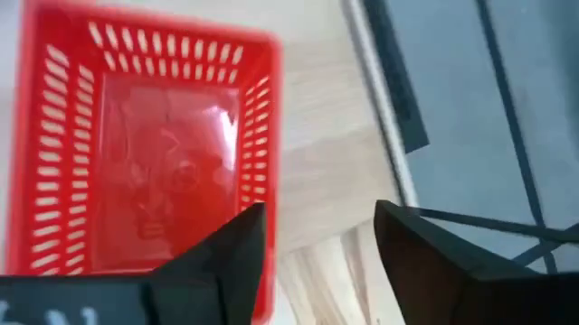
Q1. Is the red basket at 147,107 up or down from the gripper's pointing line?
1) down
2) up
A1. 2

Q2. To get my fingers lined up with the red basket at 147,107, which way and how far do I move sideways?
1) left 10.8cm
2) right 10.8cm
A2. 1

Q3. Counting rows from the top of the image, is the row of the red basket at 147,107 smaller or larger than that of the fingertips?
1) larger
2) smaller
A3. 2

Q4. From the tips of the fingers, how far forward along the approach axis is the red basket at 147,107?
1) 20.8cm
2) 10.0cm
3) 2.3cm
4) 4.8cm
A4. 2

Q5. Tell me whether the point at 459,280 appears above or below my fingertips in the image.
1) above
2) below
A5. 2

